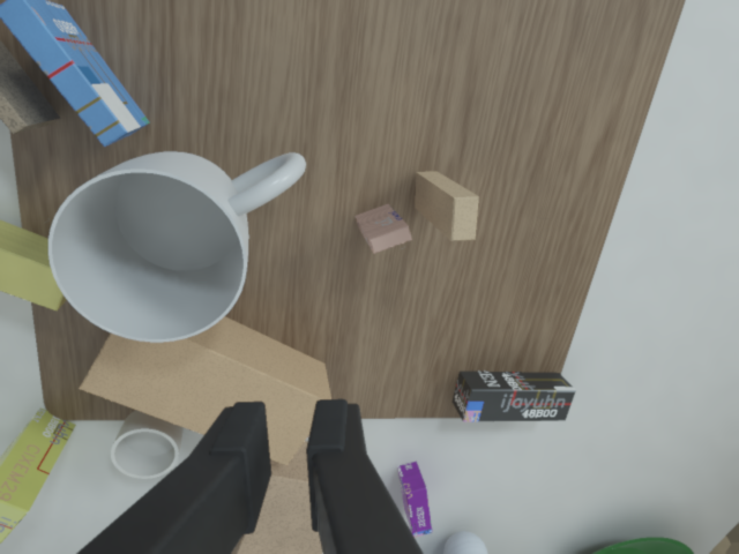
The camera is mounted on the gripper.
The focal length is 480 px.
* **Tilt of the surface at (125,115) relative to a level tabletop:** 90 deg
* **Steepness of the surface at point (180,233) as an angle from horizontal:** 0 deg
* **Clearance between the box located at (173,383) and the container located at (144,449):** 2.7 centimeters
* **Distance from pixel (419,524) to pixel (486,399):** 12.6 centimeters
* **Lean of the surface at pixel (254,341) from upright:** 0 deg
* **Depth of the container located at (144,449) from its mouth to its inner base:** 1.9 centimeters
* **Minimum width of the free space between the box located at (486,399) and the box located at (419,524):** 6.5 centimeters
